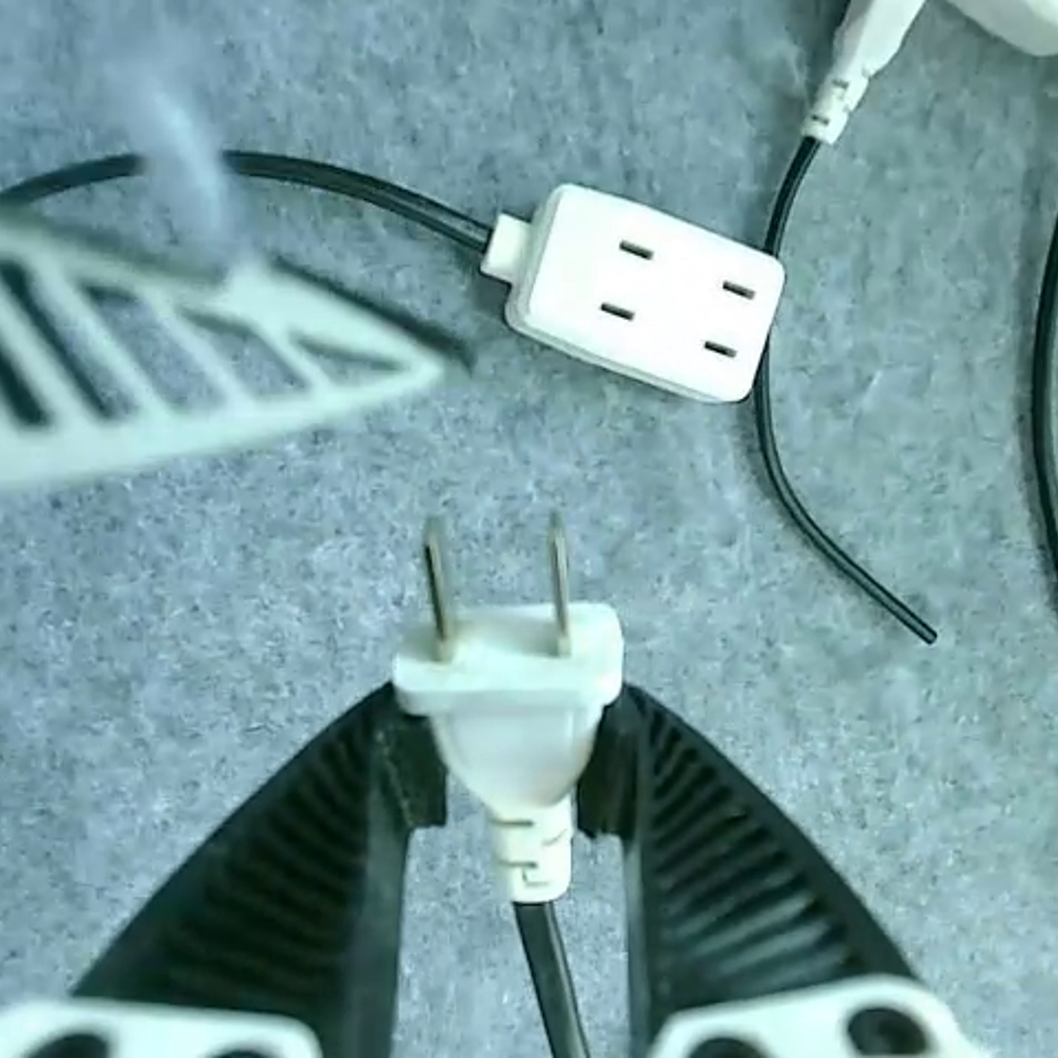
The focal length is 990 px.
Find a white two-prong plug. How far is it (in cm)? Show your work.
Location: (510, 684)
Edges: (393, 676), (597, 725)
Size in pixels = sqrt((597 - 393)**2 + (725 - 676)**2) = 210 px
True size ~ 2.3 cm
Distance = focal length * true size / size in pixels = 990 * 2.3 / 210 = 10.8 cm
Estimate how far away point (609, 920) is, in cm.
23.9
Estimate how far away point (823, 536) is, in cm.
22.7
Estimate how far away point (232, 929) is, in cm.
8.4
